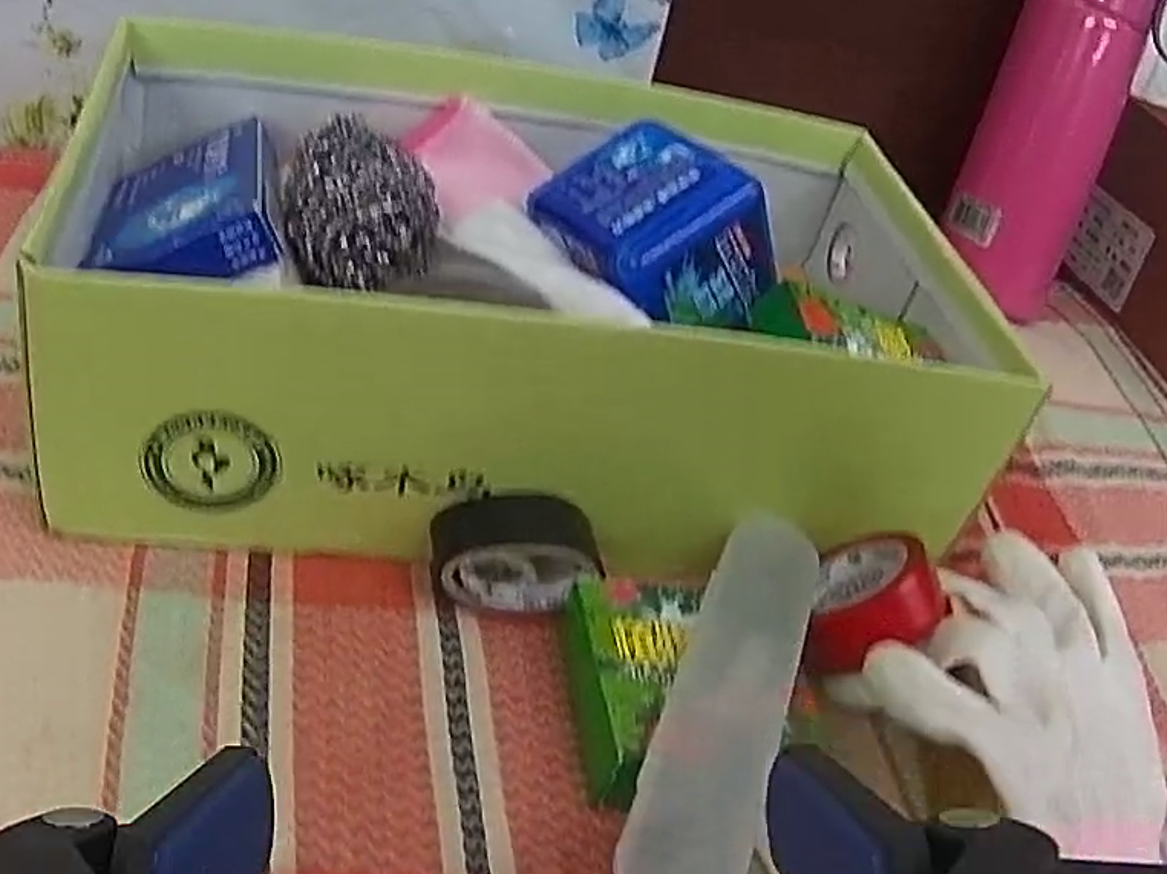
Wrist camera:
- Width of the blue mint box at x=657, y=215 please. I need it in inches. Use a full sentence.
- The real width of the blue mint box at x=657, y=215 is roughly 2.8in.
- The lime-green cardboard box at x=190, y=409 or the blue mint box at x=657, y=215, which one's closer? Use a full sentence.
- Comparing the blue mint box at x=657, y=215 with the lime-green cardboard box at x=190, y=409, the nearer to the camera is the lime-green cardboard box.
